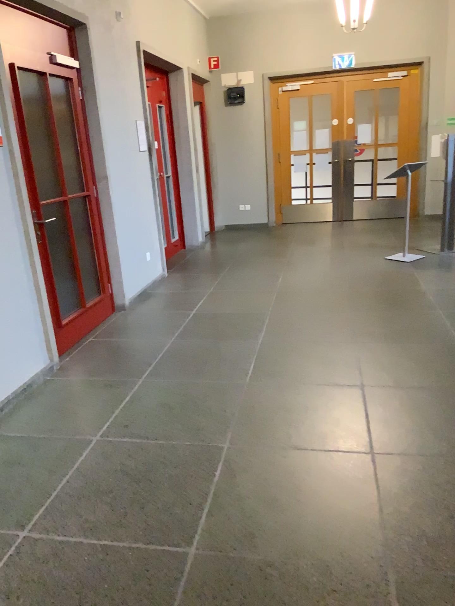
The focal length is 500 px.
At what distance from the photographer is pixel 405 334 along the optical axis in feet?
12.1

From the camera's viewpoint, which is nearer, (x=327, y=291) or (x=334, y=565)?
(x=334, y=565)

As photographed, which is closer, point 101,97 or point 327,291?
point 101,97

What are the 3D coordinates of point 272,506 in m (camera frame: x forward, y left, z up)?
(2.03, -0.19, -0.85)

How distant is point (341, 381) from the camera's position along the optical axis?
3.04 m

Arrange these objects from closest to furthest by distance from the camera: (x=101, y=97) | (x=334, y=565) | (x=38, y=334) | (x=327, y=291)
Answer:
(x=334, y=565) < (x=38, y=334) < (x=101, y=97) < (x=327, y=291)

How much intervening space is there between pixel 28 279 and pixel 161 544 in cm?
195

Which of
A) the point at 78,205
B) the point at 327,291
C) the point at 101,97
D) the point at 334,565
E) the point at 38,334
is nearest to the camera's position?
the point at 334,565

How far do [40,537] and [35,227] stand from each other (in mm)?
1952

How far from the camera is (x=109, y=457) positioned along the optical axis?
2436 millimetres

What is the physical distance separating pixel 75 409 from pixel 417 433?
1856mm

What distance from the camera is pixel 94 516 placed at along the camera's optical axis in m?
2.04

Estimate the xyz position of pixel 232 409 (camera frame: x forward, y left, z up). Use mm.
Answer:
(2791, -32, -629)

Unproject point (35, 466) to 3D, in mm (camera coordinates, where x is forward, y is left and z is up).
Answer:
(2395, 909, -810)

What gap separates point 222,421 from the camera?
268 cm

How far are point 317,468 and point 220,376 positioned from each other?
1092 millimetres

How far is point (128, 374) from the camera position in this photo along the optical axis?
10.9 feet

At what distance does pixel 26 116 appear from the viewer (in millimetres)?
3184

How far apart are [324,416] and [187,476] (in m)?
0.82

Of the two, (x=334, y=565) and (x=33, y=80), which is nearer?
(x=334, y=565)

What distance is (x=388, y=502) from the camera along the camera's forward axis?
6.59 ft

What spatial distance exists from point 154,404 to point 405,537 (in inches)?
60.5

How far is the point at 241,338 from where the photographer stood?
12.5ft
